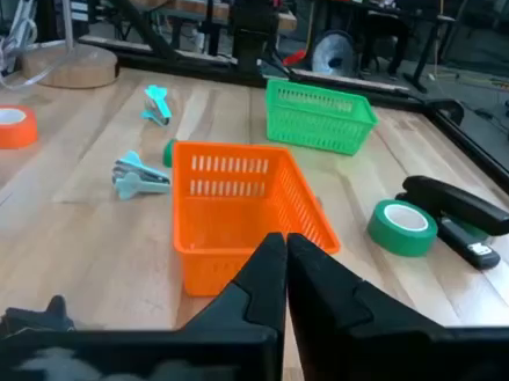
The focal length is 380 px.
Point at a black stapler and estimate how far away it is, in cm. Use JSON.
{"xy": [457, 209], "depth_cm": 37.6}
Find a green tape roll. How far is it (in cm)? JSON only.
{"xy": [402, 227], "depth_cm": 34.9}
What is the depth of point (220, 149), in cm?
35.7
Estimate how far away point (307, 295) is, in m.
0.081
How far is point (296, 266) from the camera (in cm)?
8.7
